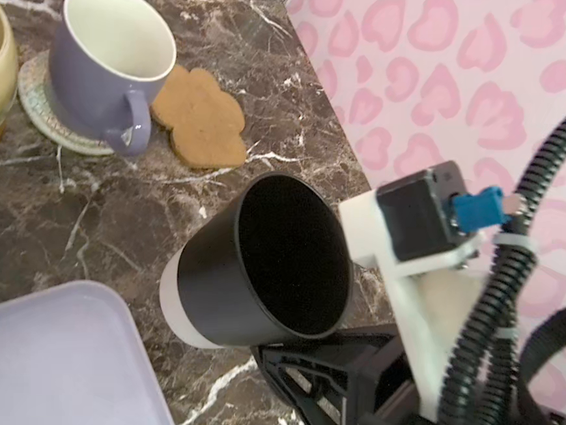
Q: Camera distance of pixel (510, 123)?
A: 57.7 cm
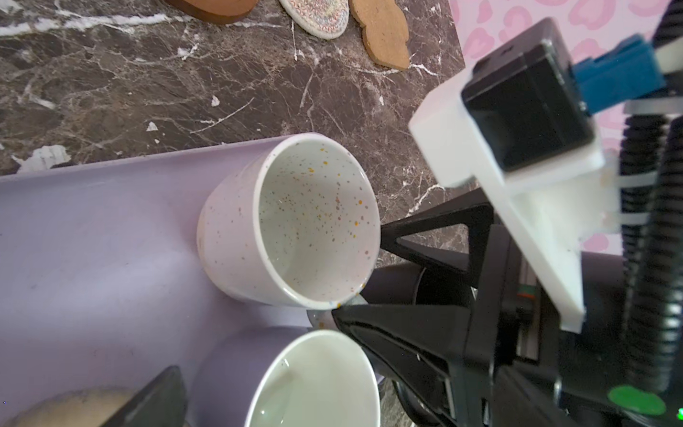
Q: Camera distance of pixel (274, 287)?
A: 15.8 cm
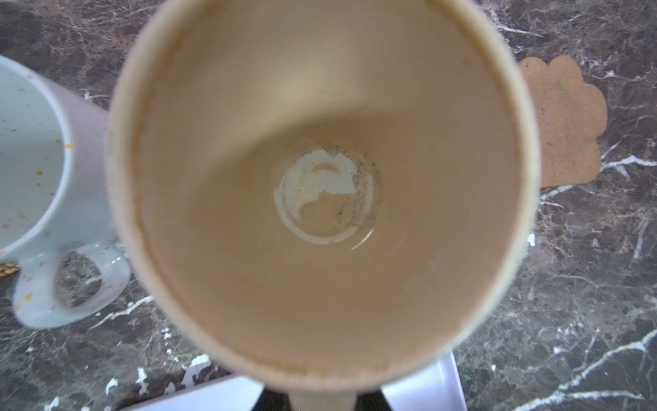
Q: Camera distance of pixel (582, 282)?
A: 22.5 cm
